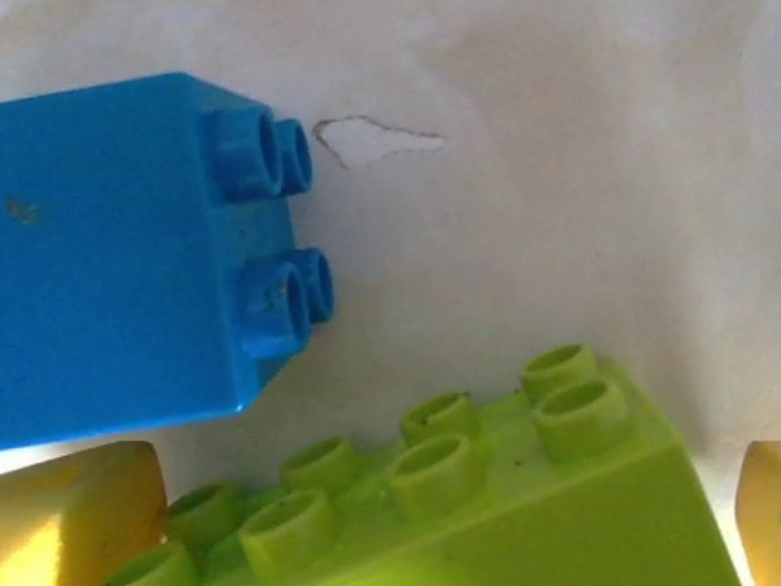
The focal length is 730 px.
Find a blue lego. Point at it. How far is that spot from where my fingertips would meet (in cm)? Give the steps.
Where the fingertips would meet: at (453, 479), depth ≈ 9.3 cm
Blue lego: at (83, 270), depth ≈ 6.5 cm
Forward = object depth − fingertip depth = 6.5 − 9.3 = -2.8 cm
Right of the fingertips ≈ -3.4 cm
Down from the fingertips ≈ -2.9 cm
Straight-line distance = √(forward² + right² + down²) = √((-2.8)² + (-3.4)² + (-2.9)²) = 5.3 cm
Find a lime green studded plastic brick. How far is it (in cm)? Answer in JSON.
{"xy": [535, 515], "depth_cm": 6.8}
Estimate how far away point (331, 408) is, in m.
0.098
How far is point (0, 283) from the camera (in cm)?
6.5
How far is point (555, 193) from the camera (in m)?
0.096
